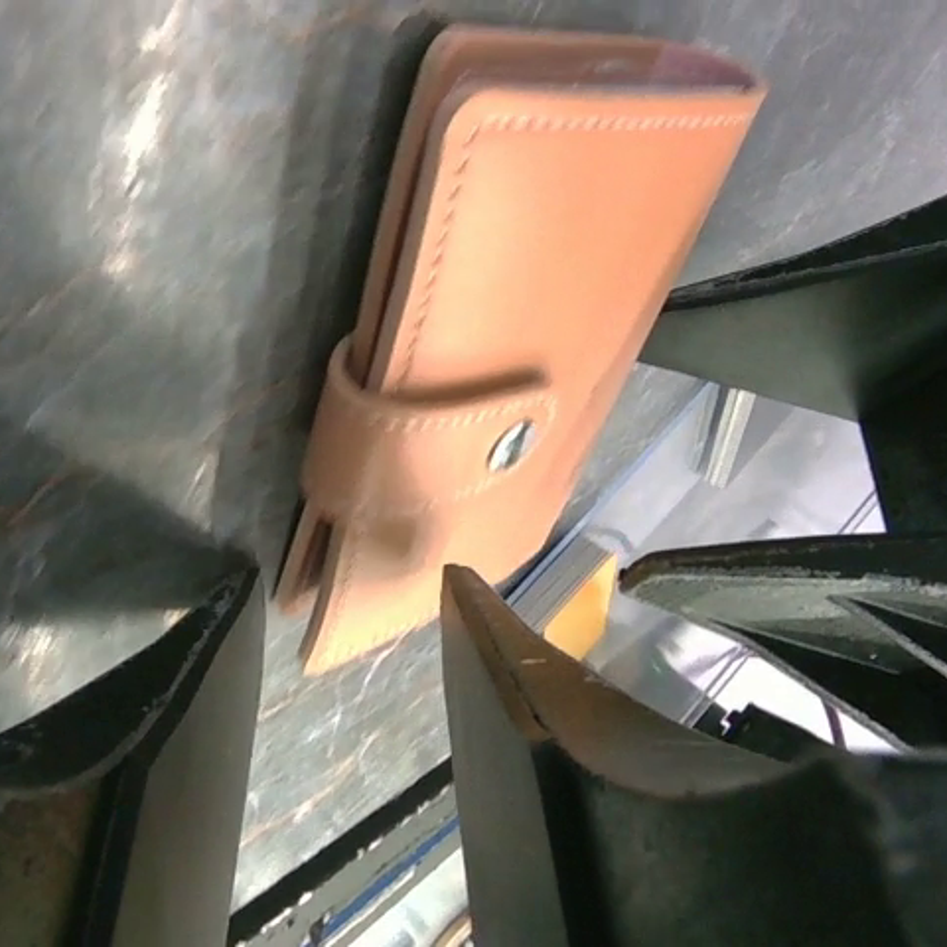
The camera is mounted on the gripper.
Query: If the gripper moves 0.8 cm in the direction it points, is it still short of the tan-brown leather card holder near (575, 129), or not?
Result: yes
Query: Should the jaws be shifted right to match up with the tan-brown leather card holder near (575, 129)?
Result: yes
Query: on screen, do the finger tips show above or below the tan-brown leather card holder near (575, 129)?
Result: below
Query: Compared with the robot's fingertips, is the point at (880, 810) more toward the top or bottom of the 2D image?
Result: bottom
